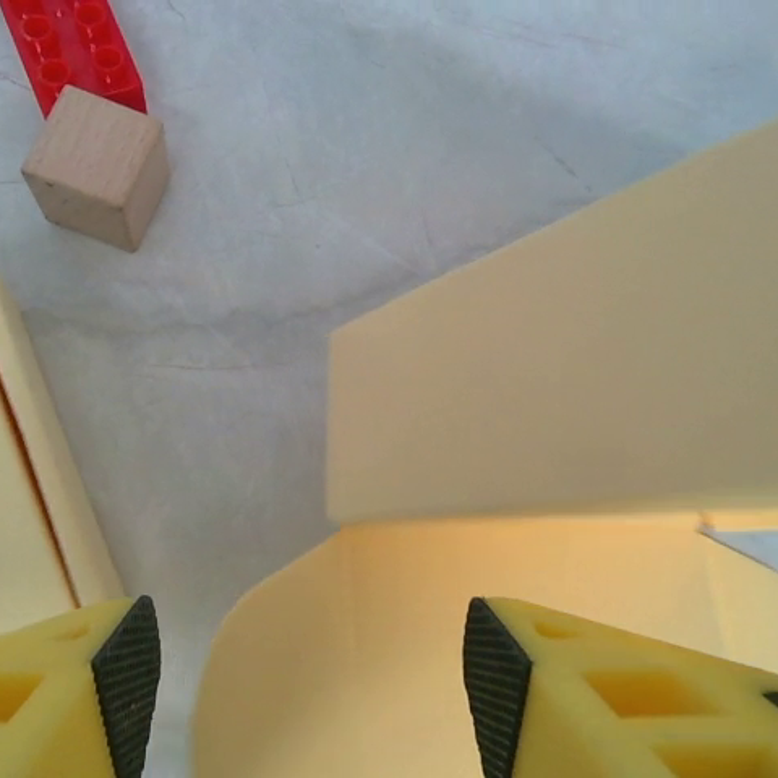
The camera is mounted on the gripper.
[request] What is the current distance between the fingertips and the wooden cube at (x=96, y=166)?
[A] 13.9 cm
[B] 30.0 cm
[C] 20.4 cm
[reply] [A] 13.9 cm
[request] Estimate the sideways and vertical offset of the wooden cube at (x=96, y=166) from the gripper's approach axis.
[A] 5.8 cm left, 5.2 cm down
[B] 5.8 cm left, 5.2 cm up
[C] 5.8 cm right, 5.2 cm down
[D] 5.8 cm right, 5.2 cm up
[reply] [B] 5.8 cm left, 5.2 cm up
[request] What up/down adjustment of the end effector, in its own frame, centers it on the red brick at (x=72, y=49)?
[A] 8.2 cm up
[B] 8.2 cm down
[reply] [A] 8.2 cm up
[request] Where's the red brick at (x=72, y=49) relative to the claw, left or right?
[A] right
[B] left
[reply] [B] left
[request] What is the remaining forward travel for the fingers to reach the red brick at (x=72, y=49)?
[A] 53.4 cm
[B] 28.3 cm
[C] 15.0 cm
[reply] [C] 15.0 cm
